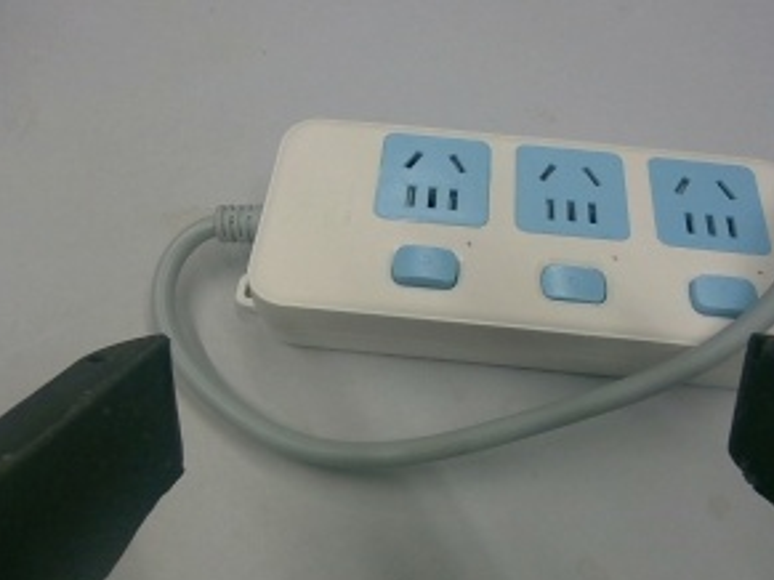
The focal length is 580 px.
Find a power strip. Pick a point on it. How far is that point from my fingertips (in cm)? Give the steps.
Where the fingertips would meet: pixel (448, 363), depth ~ 11.2 cm
Power strip: pixel (472, 246), depth ~ 16.5 cm
Ahead = object depth - fingertip depth = 16.5 - 11.2 = 5.3 cm
Right of the fingertips ~ 1.1 cm
Down from the fingertips ~ -2.9 cm
Total distance = sqrt(ahead**2 + right**2 + down**2) = sqrt(5.3**2 + 1.1**2 + (-2.9)**2) = 6.1 cm
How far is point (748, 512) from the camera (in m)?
0.161
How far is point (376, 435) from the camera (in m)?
0.170
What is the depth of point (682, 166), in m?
0.179
